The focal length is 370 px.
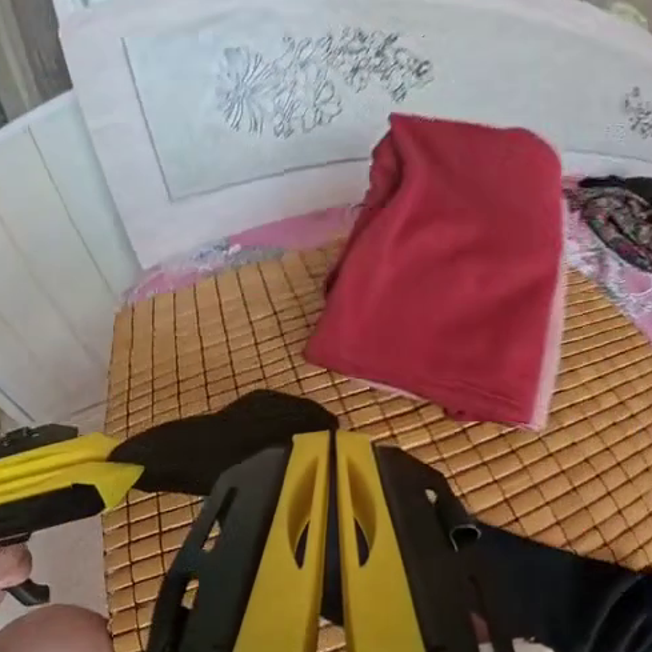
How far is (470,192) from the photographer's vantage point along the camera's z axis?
1.176ft

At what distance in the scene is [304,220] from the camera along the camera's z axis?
0.730m

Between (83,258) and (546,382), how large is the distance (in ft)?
3.141

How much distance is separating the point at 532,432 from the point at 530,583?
0.539 feet

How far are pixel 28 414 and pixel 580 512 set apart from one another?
1.437 m

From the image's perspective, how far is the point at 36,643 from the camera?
0.679ft

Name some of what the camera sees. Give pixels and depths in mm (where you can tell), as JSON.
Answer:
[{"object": "bamboo mat", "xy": [620, 463], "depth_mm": 319}, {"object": "red garment", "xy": [455, 275], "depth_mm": 359}, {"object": "headboard", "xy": [315, 88]}]

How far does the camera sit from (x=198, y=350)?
499 mm

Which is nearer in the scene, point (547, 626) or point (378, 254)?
point (547, 626)

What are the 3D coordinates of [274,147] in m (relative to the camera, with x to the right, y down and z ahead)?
(-0.090, -0.323, 0.651)

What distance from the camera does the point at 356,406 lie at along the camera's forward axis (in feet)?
1.323

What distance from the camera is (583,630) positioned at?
199 millimetres

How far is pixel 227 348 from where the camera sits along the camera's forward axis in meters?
0.494

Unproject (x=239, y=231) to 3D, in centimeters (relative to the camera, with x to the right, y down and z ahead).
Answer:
(-16.5, -18.7, 72.4)

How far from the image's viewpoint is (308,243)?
0.671m

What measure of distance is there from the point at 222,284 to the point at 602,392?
57.4 centimetres

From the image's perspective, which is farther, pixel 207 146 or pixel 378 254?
pixel 207 146

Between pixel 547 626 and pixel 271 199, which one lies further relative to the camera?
pixel 271 199
